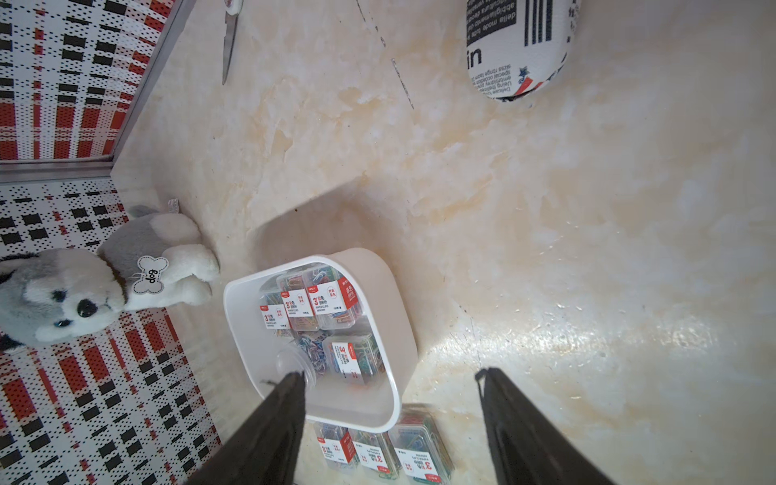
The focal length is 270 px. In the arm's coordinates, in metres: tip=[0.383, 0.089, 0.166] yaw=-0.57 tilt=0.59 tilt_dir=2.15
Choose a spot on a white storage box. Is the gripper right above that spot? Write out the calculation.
White storage box: pixel (346, 405)
Where the gripper would land: (491, 265)
Error right in the picture ≈ -0.129 m
Error up in the picture ≈ -0.162 m
Picture right, in the arm's axes = (cos(yaw), sin(yaw)) = (cos(-0.57), sin(-0.57)) = (0.842, -0.540)
Picture up, in the arm's axes = (-sin(yaw), cos(yaw)) = (0.540, 0.842)
Move = error right × picture right + error up × picture up = -0.129 × (0.842, -0.540) + (-0.162) × (0.540, 0.842) = (-0.196, -0.067) m
Goal = tip + move = (0.383, 0.089) + (-0.196, -0.067) = (0.187, 0.022) m
Distance to move = √((-0.196)² + (-0.067)²) = 0.207 m
Lined up (within 0.02 m)? 0.207 ≥ 0.02, so no
